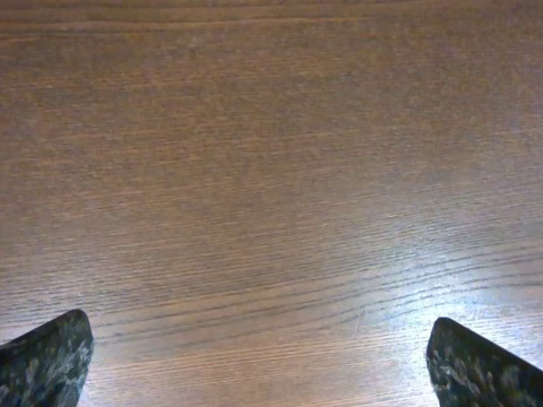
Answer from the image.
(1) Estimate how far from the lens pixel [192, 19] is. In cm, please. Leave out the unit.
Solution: 16.7
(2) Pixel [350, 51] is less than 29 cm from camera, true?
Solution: Yep.
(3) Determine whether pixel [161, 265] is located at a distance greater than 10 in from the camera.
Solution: Nope.
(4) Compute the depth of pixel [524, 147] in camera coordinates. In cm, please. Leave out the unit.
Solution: 20.2
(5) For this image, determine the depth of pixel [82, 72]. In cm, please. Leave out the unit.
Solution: 16.8
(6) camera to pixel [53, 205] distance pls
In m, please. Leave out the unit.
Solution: 0.183
